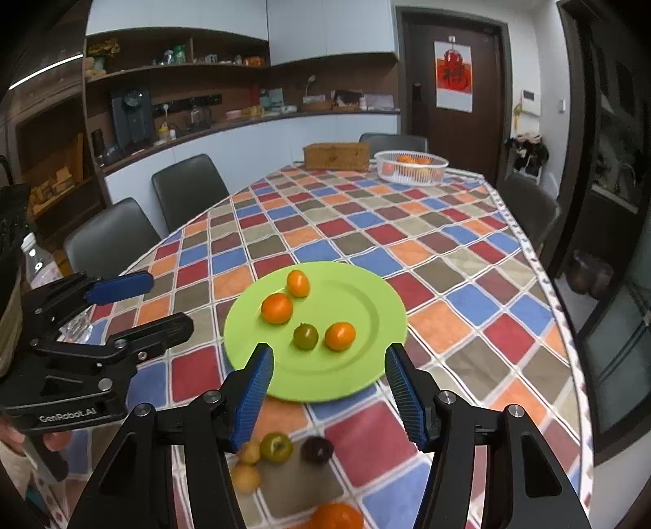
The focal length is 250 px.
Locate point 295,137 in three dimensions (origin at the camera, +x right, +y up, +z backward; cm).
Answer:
(-28.5, 118.4, -183.3)

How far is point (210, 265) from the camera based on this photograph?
434 millimetres

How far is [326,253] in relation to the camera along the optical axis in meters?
0.435

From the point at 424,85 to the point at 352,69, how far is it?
2.113 feet

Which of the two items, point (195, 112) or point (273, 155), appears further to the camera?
point (273, 155)

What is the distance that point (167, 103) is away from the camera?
105.0 cm

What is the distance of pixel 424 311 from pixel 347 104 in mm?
2002

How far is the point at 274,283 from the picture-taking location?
1.154 ft

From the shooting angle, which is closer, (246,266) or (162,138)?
(246,266)

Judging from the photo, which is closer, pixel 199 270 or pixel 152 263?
pixel 199 270

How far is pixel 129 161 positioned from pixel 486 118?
2.553m

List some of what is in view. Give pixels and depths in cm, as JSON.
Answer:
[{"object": "green fruit", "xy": [277, 447], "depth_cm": 17.1}]

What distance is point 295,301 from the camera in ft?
1.098

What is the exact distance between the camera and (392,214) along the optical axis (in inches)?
21.75

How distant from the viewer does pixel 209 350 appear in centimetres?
28.0

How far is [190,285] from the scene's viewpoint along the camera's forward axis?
38.8 centimetres

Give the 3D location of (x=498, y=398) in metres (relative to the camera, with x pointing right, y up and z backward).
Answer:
(0.179, -0.126, -0.200)

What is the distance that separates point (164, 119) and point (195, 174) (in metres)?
0.665
